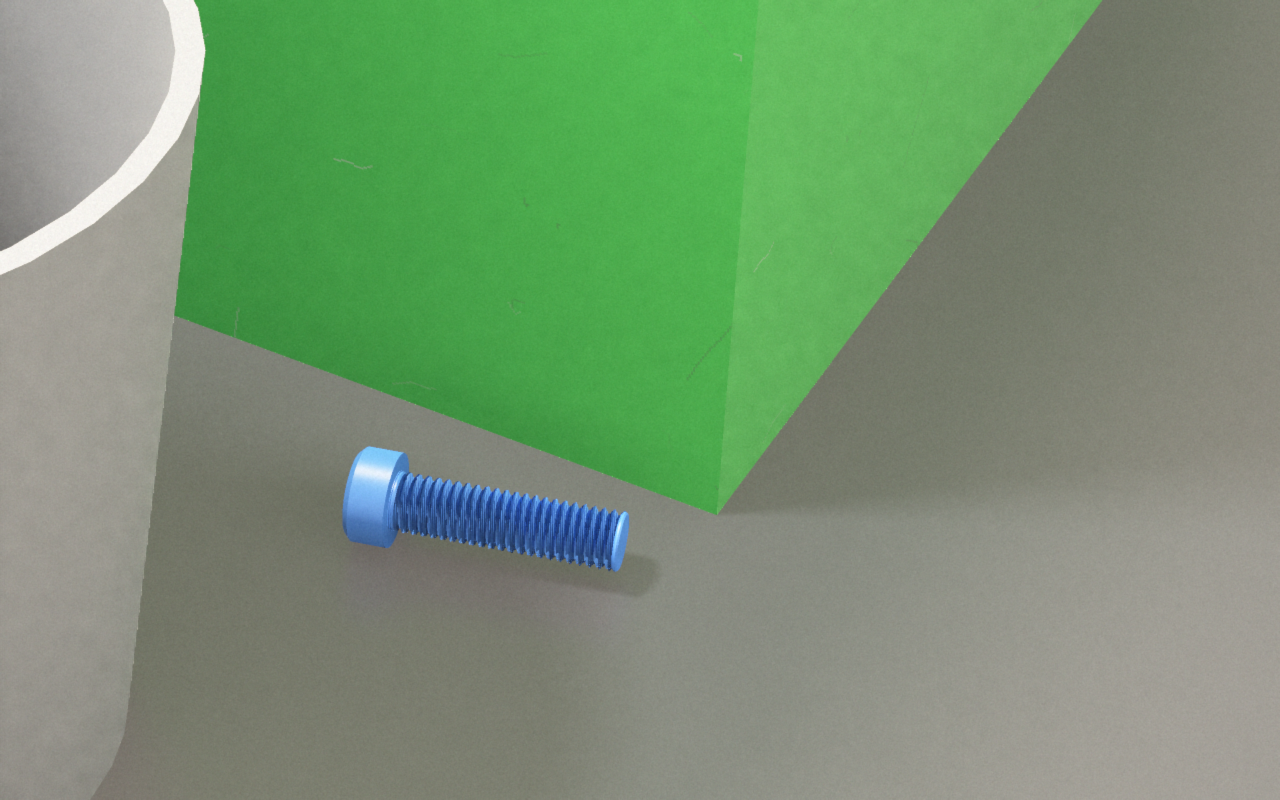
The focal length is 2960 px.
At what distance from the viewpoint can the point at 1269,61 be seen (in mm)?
481

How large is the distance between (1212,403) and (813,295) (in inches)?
2.37

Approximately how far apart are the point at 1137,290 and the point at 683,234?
9.5 cm

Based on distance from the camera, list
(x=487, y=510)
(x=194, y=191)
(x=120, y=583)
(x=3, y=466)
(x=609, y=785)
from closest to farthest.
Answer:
(x=3, y=466) → (x=120, y=583) → (x=609, y=785) → (x=487, y=510) → (x=194, y=191)

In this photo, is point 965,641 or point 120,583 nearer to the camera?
point 120,583

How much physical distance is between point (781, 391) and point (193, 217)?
83 mm

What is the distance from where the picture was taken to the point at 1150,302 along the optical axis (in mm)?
429

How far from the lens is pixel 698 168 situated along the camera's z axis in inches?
14.06

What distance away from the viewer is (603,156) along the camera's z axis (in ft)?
1.19

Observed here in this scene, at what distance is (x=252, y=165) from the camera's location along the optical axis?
1.287ft

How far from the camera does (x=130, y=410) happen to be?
0.31 meters

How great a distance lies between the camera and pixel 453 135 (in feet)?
1.22

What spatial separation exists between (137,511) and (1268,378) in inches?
6.78

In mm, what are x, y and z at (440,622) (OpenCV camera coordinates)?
(-25, 28, 371)

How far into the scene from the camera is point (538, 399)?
15.45 inches

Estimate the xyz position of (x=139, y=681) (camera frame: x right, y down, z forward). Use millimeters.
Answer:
(-61, 34, 361)

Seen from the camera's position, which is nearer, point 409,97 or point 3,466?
point 3,466

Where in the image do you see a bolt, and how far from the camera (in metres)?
[473,515], 0.374 metres
